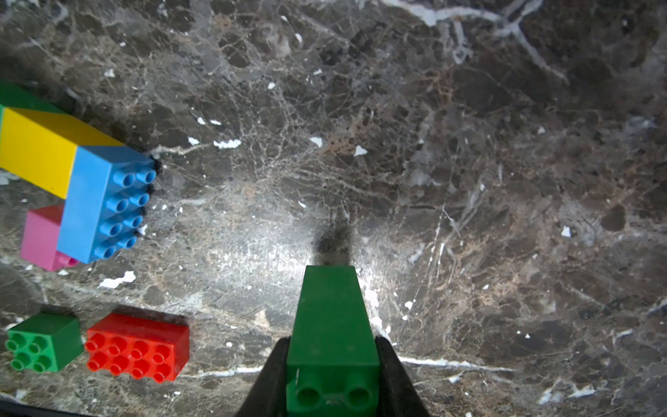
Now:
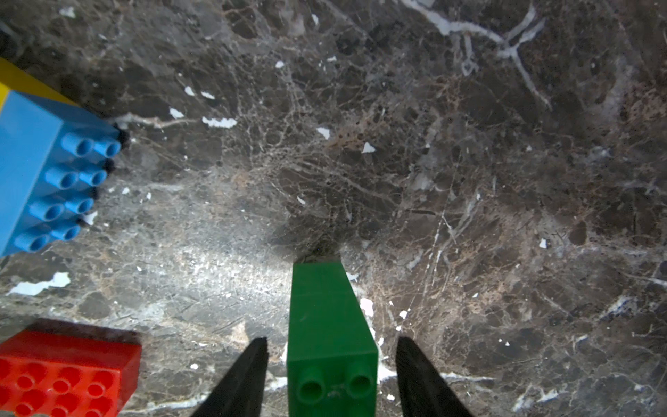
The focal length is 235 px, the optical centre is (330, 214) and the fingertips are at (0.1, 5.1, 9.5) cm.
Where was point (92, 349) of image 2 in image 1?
[155, 328]
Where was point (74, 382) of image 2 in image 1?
[144, 352]
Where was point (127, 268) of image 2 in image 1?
[172, 267]
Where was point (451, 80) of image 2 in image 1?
[441, 71]
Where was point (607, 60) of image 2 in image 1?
[645, 14]
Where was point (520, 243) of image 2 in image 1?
[537, 232]
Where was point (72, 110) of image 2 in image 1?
[119, 151]
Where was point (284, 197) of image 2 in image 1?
[287, 203]
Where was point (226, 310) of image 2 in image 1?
[249, 299]
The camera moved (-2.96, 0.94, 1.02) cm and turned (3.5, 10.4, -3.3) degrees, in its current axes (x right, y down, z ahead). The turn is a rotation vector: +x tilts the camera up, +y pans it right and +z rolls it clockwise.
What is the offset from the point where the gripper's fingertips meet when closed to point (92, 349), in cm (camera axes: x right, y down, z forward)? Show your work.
Same point in image 1: (155, 328)
Lens distortion: small
Without the rotation = (155, 328) rotated by (-3.5, -10.4, 3.3) degrees = (60, 356)
Disparity in x = 60 - 92 = -32 px
Pixels from centre = 60 - 330 = -270 px
Depth = (focal length * move right - pixels from centre * move ahead) / disparity = (235 * (-2.96) - (-270) * 1.02) / (-32) = (-695.6 - (-275.4)) / (-32) = -420.2 / (-32) = 13.1 cm
Right of the camera ~ -13.3 cm
Down from the camera ~ 7.0 cm
From the fingertips = (right, down, depth) - fingertips = (-13.3, 7.0, 13.1) - (0.1, 5.1, 9.5) = (-13.4, 1.9, 3.6) cm
Between the fingers? no
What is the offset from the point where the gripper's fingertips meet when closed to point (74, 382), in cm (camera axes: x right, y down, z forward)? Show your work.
Same point in image 1: (144, 352)
Lens distortion: small
Without the rotation = (144, 352) rotated by (-3.5, -10.4, 3.3) degrees = (40, 387)
Disparity in x = 40 - 74 = -34 px
Pixels from centre = 40 - 330 = -290 px
Depth = (focal length * move right - pixels from centre * move ahead) / disparity = (235 * (-2.96) - (-290) * 1.02) / (-34) = (-695.6 - (-295.8)) / (-34) = -399.8 / (-34) = 11.8 cm
Right of the camera ~ -12.9 cm
Down from the camera ~ 7.9 cm
From the fingertips = (right, down, depth) - fingertips = (-12.9, 7.9, 11.8) - (0.1, 5.1, 9.5) = (-13.0, 2.8, 2.3) cm
Between the fingers? no
